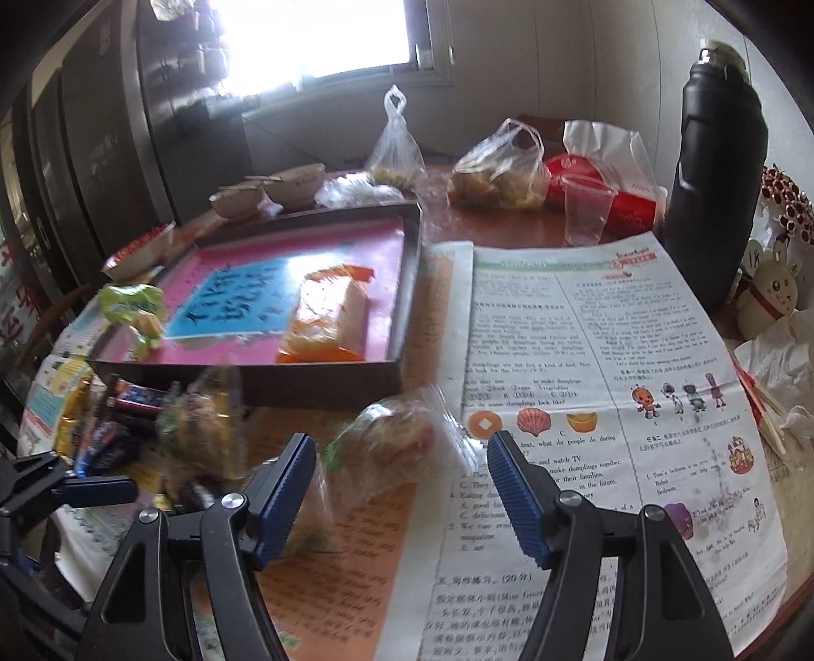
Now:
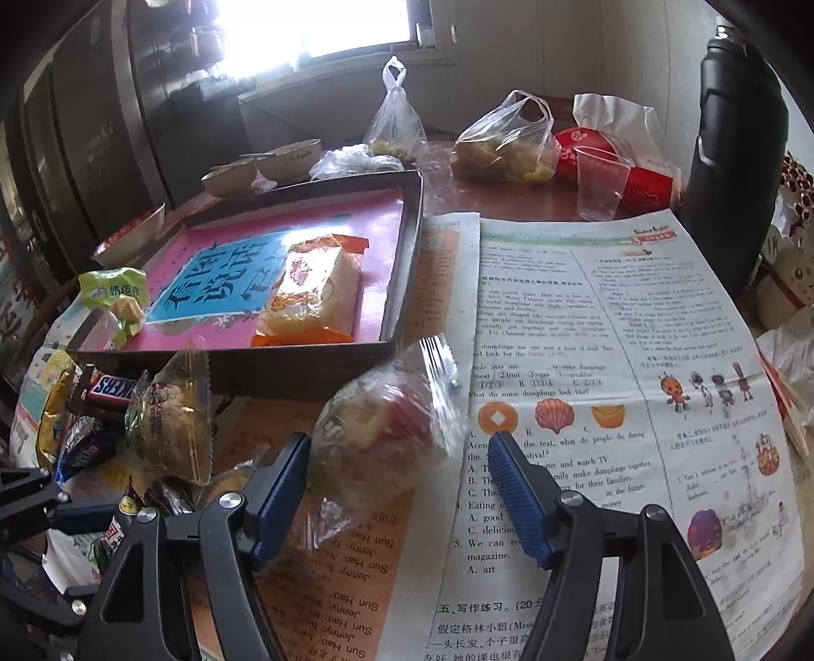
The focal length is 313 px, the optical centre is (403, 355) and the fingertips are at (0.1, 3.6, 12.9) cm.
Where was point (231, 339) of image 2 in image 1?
[253, 356]
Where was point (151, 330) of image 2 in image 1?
[171, 345]
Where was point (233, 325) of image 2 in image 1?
[253, 343]
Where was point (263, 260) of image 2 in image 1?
[276, 284]
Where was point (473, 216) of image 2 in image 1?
[467, 245]
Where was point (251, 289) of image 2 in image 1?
[267, 311]
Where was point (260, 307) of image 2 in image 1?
[279, 329]
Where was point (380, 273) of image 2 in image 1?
[384, 300]
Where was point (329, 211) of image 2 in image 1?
[334, 238]
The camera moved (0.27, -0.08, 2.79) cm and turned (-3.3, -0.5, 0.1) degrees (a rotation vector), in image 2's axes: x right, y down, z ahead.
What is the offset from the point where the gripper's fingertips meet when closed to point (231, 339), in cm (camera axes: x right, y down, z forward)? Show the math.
Same point in image 1: (253, 356)
Lens distortion: too large to triangulate
Depth ≈ 17.0 cm
Right of the camera ≈ -10.5 cm
Down from the camera ≈ -1.0 cm
Offset = (right, down, depth) - fingertips = (-10.5, -1.0, 17.0) - (0.1, 3.6, 12.9) = (-10.6, -4.6, 4.1) cm
Between the fingers? no
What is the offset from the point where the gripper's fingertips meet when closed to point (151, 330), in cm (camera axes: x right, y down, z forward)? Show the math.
Same point in image 1: (171, 345)
Lens distortion: too large to triangulate
Depth ≈ 19.2 cm
Right of the camera ≈ -20.5 cm
Down from the camera ≈ -2.0 cm
Offset = (right, down, depth) - fingertips = (-20.5, -2.0, 19.2) - (0.1, 3.6, 12.9) = (-20.6, -5.6, 6.3) cm
Between the fingers? no
